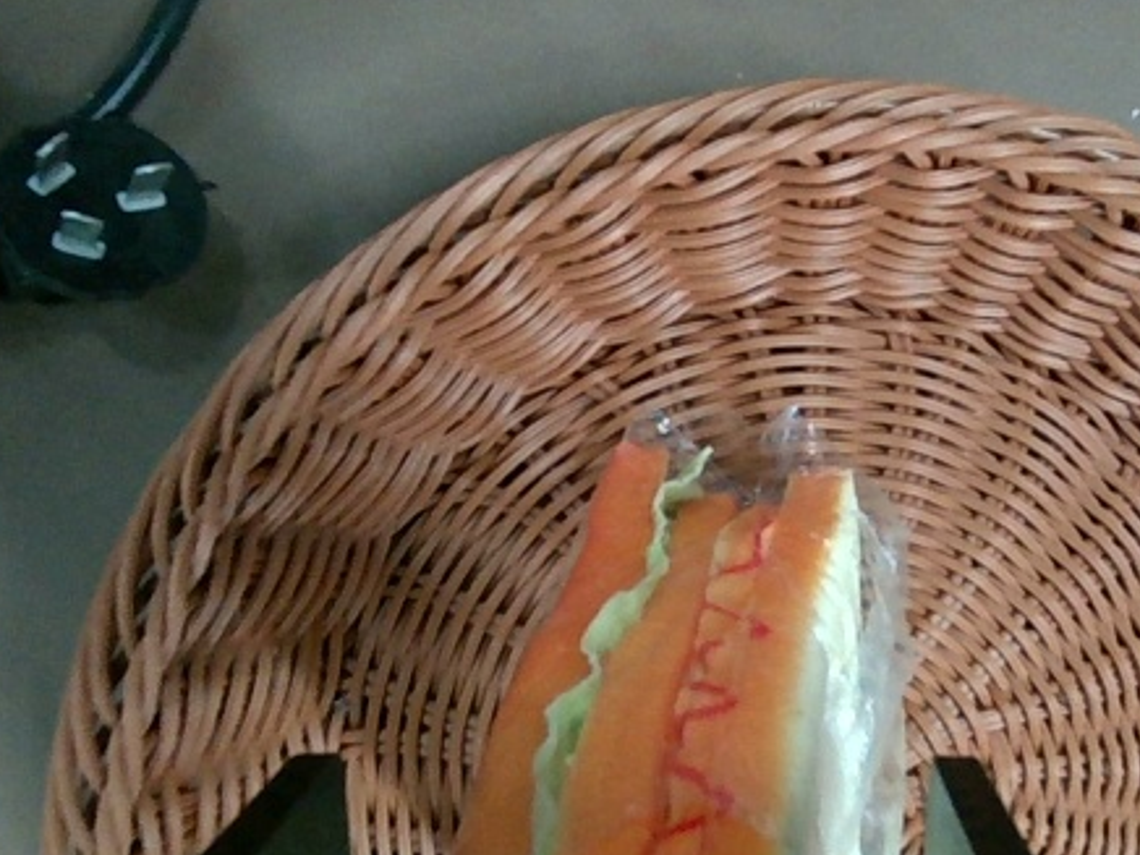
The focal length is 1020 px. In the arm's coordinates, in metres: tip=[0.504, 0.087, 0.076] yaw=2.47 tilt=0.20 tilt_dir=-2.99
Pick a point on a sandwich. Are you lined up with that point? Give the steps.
Sandwich: pixel (675, 796)
Spot straight below the gripper: (645, 780)
Error right in the image: about 0.002 m
Error up in the image: about 0.010 m
Image right, in the arm's axes = (cos(yaw), sin(yaw)) = (cos(2.47), sin(2.47)) = (-0.783, 0.622)
Image up, in the arm's axes = (-sin(yaw), cos(yaw)) = (-0.622, -0.783)
Move = error right * image right + error up * image up = 0.002 * (-0.783, 0.622) + 0.010 * (-0.622, -0.783) = (-0.008, -0.007) m
New position = tip + move = (0.504, 0.087) + (-0.008, -0.007) = (0.496, 0.080) m
Length of the move = sqrt((-0.008)^2 + (-0.007)^2) = 0.011 m
Lined up (within 0.02 m)? 0.011 < 0.02, so yes
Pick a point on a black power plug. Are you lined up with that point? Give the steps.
Black power plug: pixel (95, 207)
Spot straight below the gripper: (645, 780)
Error right in the image: about -0.104 m
Error up in the image: about 0.102 m
Image right, in the arm's axes = (cos(yaw), sin(yaw)) = (cos(2.47), sin(2.47)) = (-0.783, 0.622)
Image up, in the arm's axes = (-sin(yaw), cos(yaw)) = (-0.622, -0.783)
Move = error right * image right + error up * image up = -0.104 * (-0.783, 0.622) + 0.102 * (-0.622, -0.783) = (0.018, -0.145) m
New position = tip + move = (0.504, 0.087) + (0.018, -0.145) = (0.522, -0.058) m
Length of the move = sqrt(0.018^2 + (-0.145)^2) = 0.146 m
Lined up (within 0.02 m)? 0.146 >= 0.02, so no
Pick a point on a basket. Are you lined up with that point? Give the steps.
Basket: pixel (1133, 471)
Spot straight below the gripper: (645, 780)
Error right in the image: about 0.121 m
Error up in the image: about 0.046 m
Image right, in the arm's axes = (cos(yaw), sin(yaw)) = (cos(2.47), sin(2.47)) = (-0.783, 0.622)
Image up, in the arm's axes = (-sin(yaw), cos(yaw)) = (-0.622, -0.783)
Move = error right * image right + error up * image up = 0.121 * (-0.783, 0.622) + 0.046 * (-0.622, -0.783) = (-0.123, 0.039) m
New position = tip + move = (0.504, 0.087) + (-0.123, 0.039) = (0.381, 0.126) m
Length of the move = sqrt((-0.123)^2 + 0.039^2) = 0.129 m
Lined up (within 0.02 m)? 0.129 >= 0.02, so no
